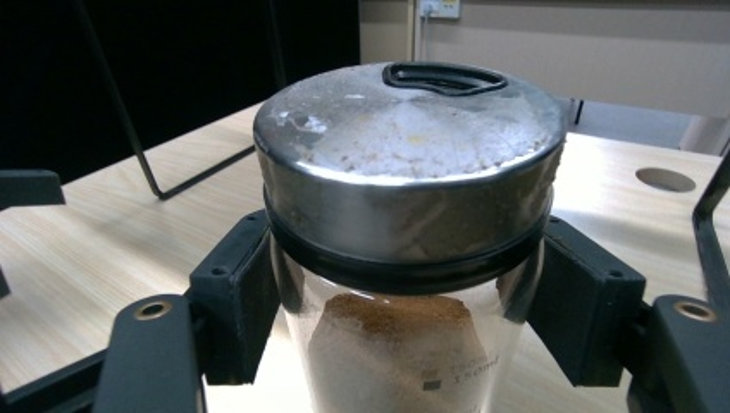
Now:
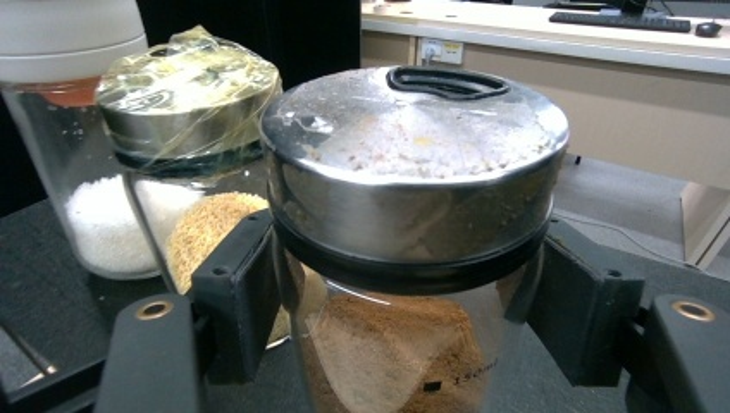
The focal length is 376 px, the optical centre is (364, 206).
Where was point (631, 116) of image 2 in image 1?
[624, 53]
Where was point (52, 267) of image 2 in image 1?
out of view
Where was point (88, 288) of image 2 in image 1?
out of view
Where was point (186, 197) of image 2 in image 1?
out of view
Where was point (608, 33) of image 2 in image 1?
out of view
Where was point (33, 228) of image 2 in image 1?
out of view
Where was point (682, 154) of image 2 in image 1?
[676, 85]
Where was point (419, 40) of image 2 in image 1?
out of view
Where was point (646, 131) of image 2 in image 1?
[640, 67]
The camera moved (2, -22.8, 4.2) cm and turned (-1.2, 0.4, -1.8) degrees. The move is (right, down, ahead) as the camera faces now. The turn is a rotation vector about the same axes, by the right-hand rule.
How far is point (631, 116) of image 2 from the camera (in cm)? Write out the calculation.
In image 1: (624, 53)
Lens distortion: small
Corrected for the turn = (624, 53) rotated by (1.2, -0.4, 1.8) degrees = (627, 53)
Parallax in y = 53 - 116 = -63 px
Pixels from centre = 53 - 206 = -153 px
Depth = (focal length × move down - pixels from centre × move ahead) / parallax = (376 × (-22.8) - (-153) × 4.2) / (-63) = (-8572.8 - (-642.6)) / (-63) = -7930.2 / (-63) = 125.9 cm
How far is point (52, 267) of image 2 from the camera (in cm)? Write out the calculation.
In image 1: out of view, so can't triangulate
Depth ≈ 20.1 cm
